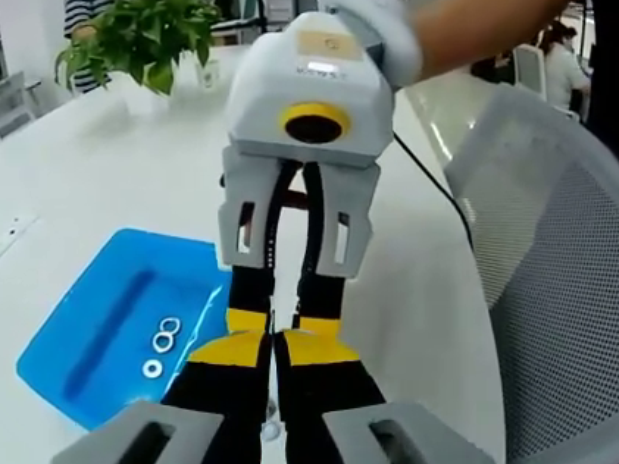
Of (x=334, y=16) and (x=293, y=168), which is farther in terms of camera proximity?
(x=293, y=168)

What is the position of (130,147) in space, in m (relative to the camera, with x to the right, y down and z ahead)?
(-0.335, -0.152, 0.495)

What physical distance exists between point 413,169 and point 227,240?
0.35m

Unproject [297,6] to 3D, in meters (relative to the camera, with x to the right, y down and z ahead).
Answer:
(-0.105, -4.364, 4.893)

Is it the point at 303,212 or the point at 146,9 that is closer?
the point at 303,212

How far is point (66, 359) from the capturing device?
17.4 cm

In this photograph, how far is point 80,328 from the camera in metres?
0.19

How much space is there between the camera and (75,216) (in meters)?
0.34

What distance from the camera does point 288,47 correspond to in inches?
3.88

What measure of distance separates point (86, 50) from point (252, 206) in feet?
2.08

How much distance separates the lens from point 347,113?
11.0 centimetres

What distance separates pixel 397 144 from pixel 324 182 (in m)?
0.38

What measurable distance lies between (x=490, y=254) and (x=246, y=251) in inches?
12.45

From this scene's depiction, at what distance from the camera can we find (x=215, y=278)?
25.2cm

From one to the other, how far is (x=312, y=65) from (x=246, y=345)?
10.1 cm

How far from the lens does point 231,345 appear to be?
9.9 centimetres

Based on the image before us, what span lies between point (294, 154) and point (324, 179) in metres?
0.02

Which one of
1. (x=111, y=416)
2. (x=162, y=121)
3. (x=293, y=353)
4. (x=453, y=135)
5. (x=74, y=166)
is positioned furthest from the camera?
(x=453, y=135)

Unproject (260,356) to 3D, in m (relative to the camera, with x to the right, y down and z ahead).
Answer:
(-0.015, 0.041, 0.096)

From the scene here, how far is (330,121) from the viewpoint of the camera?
0.361ft

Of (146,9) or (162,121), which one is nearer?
(146,9)

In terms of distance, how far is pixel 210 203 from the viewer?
1.205 ft

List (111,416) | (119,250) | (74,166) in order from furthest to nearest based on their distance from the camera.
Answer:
(74,166) → (119,250) → (111,416)
